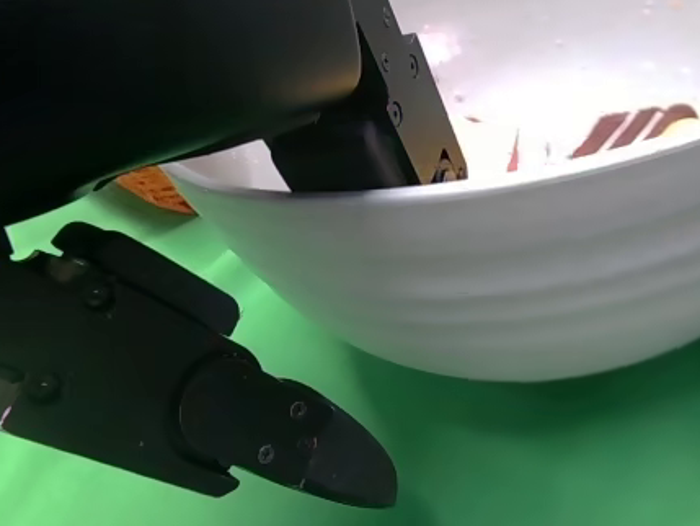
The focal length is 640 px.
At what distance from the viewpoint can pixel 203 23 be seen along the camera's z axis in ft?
0.262

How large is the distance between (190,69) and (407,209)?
0.139ft

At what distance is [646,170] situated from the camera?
0.318ft

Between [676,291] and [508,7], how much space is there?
183mm

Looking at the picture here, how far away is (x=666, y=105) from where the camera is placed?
0.226 metres

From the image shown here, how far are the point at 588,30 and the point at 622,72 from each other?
0.024 meters

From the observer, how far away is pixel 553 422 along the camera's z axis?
0.577 feet

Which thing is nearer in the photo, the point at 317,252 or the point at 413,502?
the point at 317,252

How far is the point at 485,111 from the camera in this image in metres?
0.265

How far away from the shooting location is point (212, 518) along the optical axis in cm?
18.5

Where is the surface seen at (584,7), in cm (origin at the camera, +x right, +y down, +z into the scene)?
(9.4, -10.3, 25.2)

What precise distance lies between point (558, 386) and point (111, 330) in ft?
0.428

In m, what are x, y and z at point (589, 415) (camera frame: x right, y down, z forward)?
(0.067, 0.042, 0.174)

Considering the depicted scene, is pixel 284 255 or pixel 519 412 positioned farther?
pixel 519 412

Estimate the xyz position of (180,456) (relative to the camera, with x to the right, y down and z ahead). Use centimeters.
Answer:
(-2.9, 3.4, 11.2)

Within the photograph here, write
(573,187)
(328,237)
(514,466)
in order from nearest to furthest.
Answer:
(573,187)
(328,237)
(514,466)

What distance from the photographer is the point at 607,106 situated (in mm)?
242

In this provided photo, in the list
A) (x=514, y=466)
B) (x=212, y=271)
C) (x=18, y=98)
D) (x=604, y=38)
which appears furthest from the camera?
(x=212, y=271)

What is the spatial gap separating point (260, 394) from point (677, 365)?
0.125 metres

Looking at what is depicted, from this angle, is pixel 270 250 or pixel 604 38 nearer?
pixel 270 250

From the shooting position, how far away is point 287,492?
18.4cm

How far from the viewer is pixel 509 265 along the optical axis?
113mm

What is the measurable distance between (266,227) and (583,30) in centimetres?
19.0
